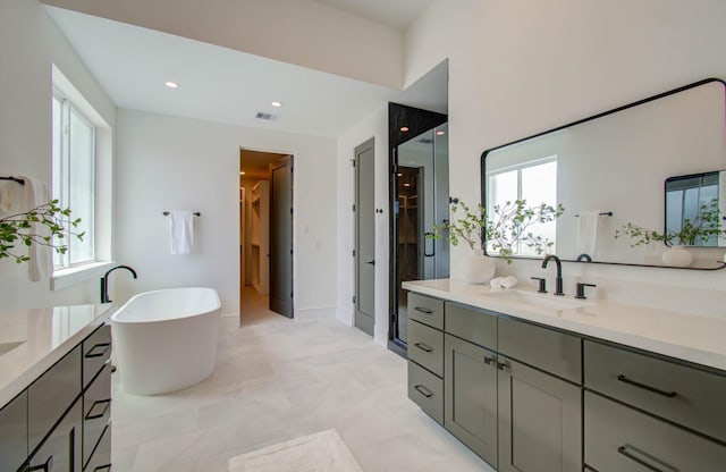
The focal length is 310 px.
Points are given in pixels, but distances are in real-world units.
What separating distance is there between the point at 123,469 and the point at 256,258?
5883 mm

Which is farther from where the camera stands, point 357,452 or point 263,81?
point 263,81

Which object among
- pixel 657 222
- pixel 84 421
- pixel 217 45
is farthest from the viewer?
pixel 217 45

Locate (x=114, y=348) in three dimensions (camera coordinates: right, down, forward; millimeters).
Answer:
(-2341, 1061, 2908)

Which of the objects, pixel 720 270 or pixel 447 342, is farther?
pixel 447 342

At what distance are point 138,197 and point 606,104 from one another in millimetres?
4472

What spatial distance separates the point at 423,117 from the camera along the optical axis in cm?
364

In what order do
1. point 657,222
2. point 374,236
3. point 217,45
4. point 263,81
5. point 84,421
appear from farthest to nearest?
point 374,236 → point 263,81 → point 217,45 → point 657,222 → point 84,421

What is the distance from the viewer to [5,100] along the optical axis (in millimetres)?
1645

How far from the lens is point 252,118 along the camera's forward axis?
13.0ft

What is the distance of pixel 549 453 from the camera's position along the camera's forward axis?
1.25 metres

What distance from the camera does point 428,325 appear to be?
197 centimetres

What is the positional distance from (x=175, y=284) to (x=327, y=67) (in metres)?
3.14

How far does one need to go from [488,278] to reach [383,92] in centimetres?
221

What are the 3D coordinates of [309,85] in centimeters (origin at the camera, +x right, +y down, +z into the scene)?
(-53, -149, 306)

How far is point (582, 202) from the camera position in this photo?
1648mm

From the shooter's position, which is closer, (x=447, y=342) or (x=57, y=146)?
(x=447, y=342)

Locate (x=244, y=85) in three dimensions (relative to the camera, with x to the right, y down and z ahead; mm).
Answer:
(-1171, -1484, 3055)

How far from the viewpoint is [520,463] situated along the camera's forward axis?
1.37 m

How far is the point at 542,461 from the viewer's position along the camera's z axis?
4.16 ft

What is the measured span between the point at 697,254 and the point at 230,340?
3955 millimetres

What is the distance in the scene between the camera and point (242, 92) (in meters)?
3.20

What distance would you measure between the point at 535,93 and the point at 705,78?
76 centimetres
